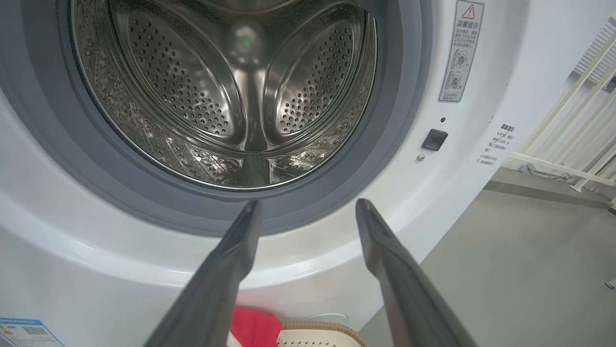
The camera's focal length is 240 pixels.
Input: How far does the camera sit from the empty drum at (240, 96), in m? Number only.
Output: 0.543
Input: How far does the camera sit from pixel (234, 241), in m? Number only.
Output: 0.084
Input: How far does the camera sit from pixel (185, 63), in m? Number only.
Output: 0.486
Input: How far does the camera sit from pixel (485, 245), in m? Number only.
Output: 1.021
